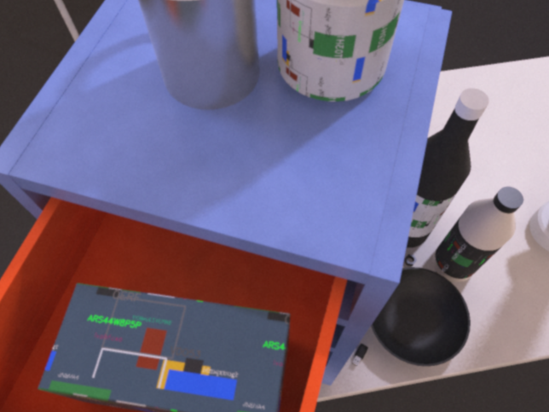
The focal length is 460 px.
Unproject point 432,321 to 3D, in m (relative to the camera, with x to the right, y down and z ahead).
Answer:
(0.234, 0.170, 0.665)

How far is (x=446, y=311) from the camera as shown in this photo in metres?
0.665

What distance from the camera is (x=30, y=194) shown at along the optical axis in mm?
326

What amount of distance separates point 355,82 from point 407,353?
1.498ft

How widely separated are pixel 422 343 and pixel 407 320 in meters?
0.038

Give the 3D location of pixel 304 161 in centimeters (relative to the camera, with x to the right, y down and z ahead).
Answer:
(2.0, -2.9, 30.2)

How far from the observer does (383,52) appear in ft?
0.975

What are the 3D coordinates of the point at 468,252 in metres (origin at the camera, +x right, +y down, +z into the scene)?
(0.263, 0.062, 0.612)

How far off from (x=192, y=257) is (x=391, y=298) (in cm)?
40.3

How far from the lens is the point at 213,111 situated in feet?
1.064

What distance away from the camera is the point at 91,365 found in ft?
0.873

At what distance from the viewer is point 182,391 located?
0.258 meters

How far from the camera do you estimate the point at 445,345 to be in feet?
2.092

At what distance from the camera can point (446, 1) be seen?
7.815 ft

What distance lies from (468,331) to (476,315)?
5.6cm

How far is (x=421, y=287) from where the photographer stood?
2.241 ft
